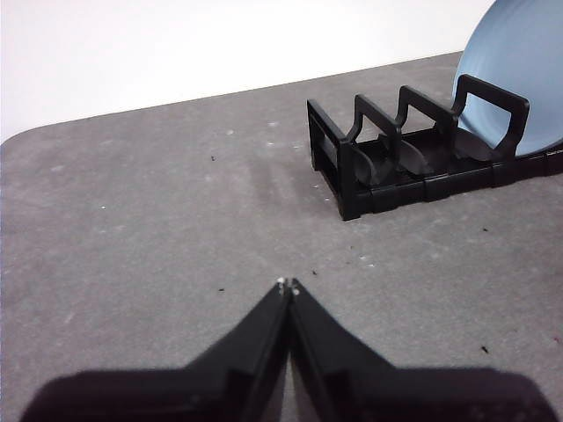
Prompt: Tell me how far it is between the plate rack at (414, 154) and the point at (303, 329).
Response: 13.5 inches

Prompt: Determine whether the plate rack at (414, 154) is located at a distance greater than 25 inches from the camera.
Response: no

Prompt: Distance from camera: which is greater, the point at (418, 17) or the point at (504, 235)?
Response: the point at (418, 17)

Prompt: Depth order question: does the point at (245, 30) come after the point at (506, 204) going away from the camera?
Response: yes

